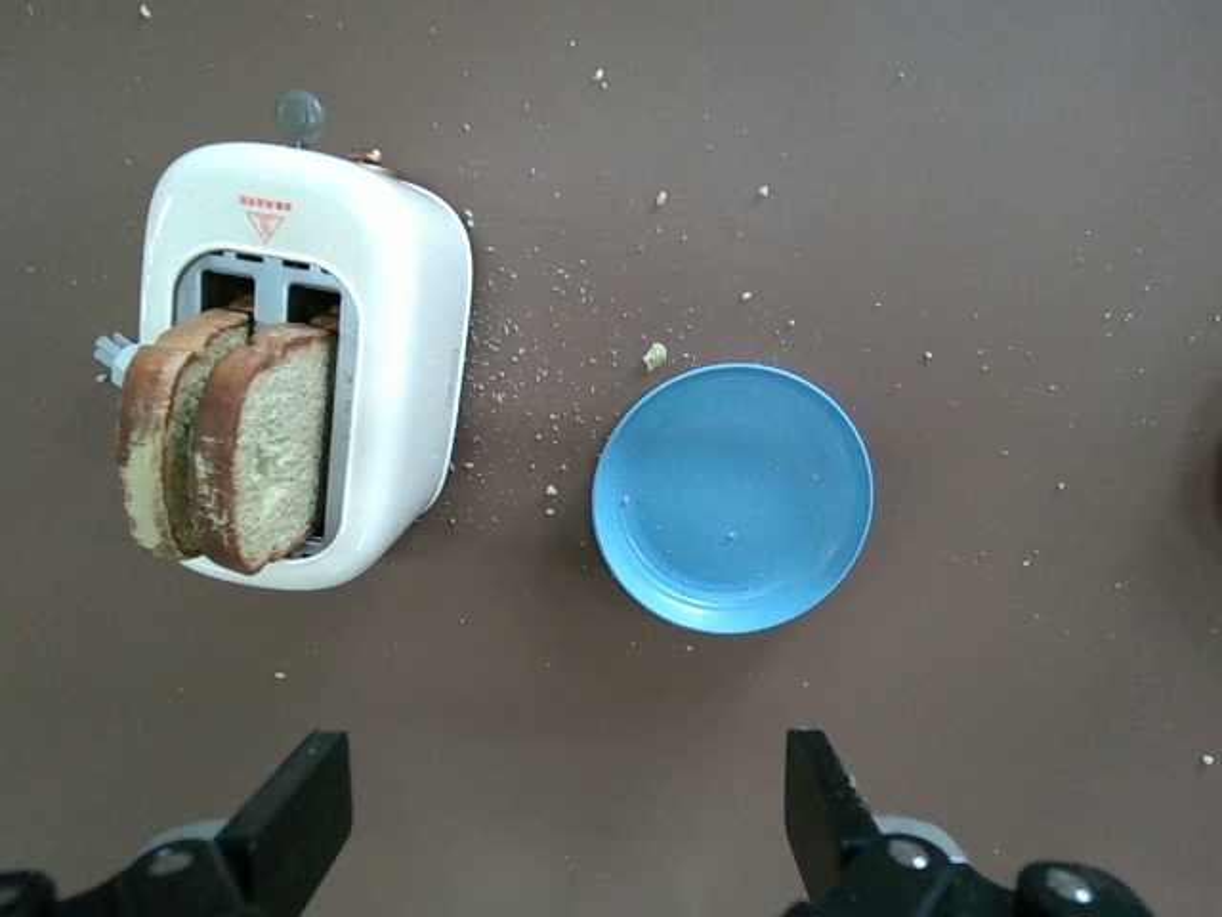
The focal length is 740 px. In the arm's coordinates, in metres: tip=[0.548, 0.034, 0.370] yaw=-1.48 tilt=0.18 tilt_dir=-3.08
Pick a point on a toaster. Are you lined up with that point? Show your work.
Toaster: pixel (354, 306)
Going straight down, the gripper lands at: (604, 415)
Error right in the image ≈ -0.114 m
Error up in the image ≈ 0.087 m
Image right, in the arm's axes = (cos(yaw), sin(yaw)) = (cos(-1.48), sin(-1.48)) = (0.091, -0.996)
Image up, in the arm's axes = (-sin(yaw), cos(yaw)) = (0.996, 0.091)
Move = error right * image right + error up * image up = -0.114 * (0.091, -0.996) + 0.087 * (0.996, 0.091) = (0.076, 0.121) m
New position = tip + move = (0.548, 0.034) + (0.076, 0.121) = (0.624, 0.155) m
Distance to move = sqrt(0.076^2 + 0.121^2) = 0.143 m
Lined up (within 0.02 m)? 0.143 >= 0.02, so no
